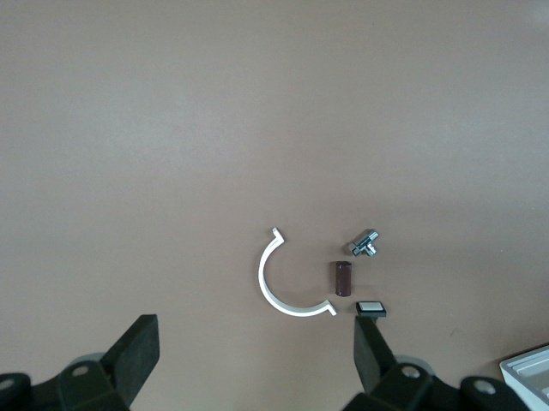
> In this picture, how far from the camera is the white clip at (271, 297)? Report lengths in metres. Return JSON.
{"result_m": 0.628}
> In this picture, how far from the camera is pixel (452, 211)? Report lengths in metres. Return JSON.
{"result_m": 0.622}
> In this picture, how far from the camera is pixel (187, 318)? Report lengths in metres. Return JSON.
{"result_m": 0.652}
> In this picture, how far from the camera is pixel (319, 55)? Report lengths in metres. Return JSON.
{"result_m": 0.585}
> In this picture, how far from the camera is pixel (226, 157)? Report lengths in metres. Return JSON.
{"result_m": 0.610}
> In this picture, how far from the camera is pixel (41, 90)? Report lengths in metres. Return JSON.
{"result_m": 0.593}
